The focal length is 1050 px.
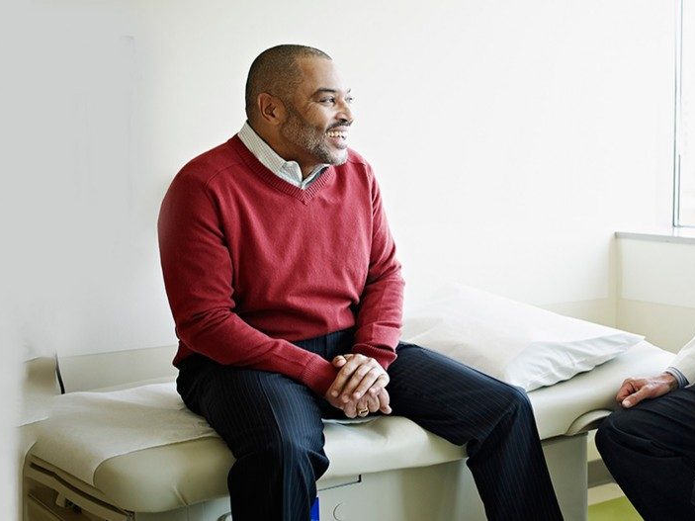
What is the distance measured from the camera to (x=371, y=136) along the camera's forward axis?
106 inches

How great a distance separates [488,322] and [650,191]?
117cm

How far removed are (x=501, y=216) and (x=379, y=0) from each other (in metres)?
0.72

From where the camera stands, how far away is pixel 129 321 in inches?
88.3

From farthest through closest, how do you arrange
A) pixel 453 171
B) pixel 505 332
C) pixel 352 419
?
pixel 453 171, pixel 505 332, pixel 352 419

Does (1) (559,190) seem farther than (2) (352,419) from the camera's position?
Yes

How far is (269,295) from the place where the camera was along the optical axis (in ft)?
6.46

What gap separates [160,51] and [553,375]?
1095 millimetres

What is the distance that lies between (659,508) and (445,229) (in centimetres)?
102

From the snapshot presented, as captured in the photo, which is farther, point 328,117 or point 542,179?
point 542,179

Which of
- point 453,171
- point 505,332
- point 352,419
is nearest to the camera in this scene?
point 352,419

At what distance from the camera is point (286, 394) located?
6.01ft

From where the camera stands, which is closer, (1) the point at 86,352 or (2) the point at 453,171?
(1) the point at 86,352

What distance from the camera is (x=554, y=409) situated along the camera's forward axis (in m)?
2.16

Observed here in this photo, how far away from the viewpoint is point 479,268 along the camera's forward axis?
297cm

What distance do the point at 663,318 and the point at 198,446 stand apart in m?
1.81

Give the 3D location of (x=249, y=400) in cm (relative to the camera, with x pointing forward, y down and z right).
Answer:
(180, 24, -17)

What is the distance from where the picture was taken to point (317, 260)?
6.70 feet

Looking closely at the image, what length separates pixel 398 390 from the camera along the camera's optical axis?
2.07 m

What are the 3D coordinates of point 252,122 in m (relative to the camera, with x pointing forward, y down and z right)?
(2.06, -0.27, -0.19)

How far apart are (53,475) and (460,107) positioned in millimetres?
1565

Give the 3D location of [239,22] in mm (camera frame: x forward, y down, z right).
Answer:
(2417, -550, -248)

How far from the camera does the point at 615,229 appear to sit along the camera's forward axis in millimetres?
3282
